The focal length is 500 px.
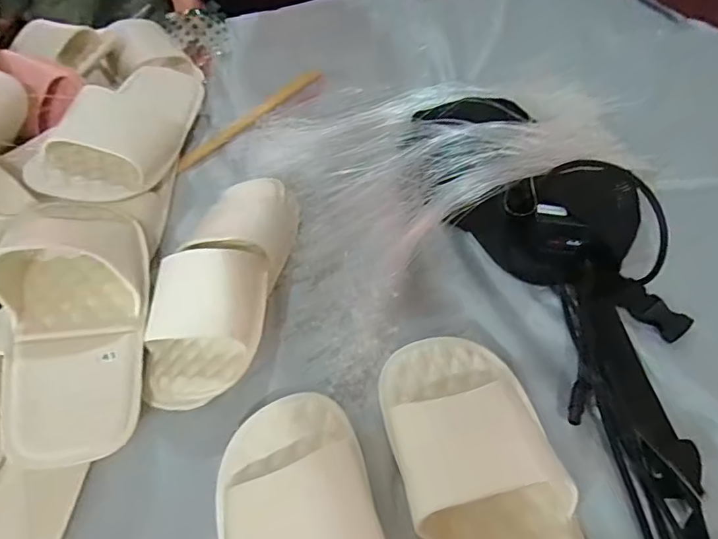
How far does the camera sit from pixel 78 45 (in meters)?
0.66

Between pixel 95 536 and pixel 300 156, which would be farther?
pixel 300 156

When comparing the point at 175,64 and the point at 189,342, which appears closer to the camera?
the point at 189,342

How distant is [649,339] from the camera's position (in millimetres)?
395

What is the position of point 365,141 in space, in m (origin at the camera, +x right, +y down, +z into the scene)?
(0.009, -0.143, 0.558)

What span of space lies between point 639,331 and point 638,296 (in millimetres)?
36

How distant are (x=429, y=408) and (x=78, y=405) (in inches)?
10.05

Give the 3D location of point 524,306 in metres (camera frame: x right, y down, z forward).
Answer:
(0.149, 0.034, 0.439)

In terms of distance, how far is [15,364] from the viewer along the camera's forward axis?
0.40 meters

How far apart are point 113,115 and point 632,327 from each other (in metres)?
0.56

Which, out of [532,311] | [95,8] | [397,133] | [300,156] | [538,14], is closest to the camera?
[532,311]

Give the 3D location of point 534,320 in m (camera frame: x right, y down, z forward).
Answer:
(0.154, 0.045, 0.427)

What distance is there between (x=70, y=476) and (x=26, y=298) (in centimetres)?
15.0

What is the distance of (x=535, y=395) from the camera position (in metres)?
0.38

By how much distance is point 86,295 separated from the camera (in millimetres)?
454

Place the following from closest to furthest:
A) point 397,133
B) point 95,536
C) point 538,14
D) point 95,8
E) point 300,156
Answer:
point 95,536
point 397,133
point 300,156
point 538,14
point 95,8

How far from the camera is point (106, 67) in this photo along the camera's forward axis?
0.76 metres

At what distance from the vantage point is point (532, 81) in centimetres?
64.8

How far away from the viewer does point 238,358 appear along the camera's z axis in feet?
1.36

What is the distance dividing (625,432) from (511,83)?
0.47 metres

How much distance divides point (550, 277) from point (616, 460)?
166 mm

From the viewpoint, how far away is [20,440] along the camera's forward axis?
36.0 cm

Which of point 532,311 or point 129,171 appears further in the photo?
point 129,171
